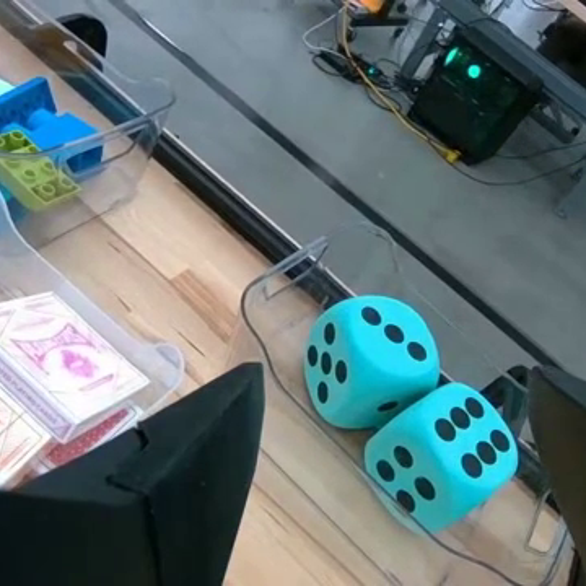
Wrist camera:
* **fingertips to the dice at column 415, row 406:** 272 mm
